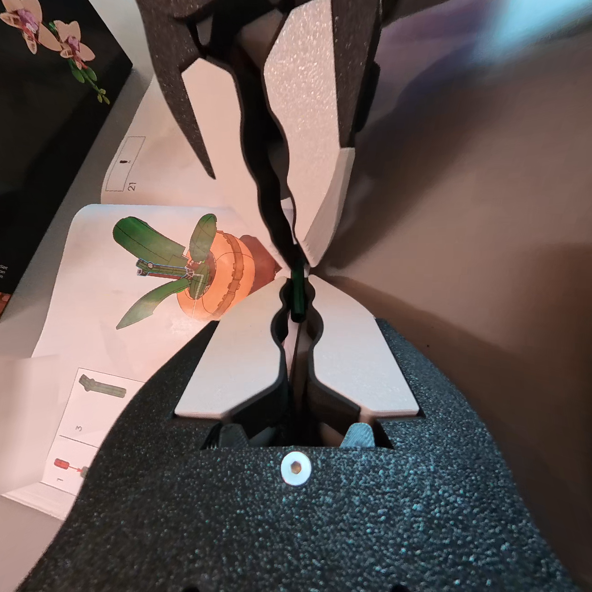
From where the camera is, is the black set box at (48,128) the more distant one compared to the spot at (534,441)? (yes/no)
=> yes
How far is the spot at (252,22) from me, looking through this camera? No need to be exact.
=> 4 inches
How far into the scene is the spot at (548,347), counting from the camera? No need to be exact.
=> 5 inches
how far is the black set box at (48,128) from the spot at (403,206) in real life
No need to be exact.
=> 11 inches
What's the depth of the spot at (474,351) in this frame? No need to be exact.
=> 5 inches
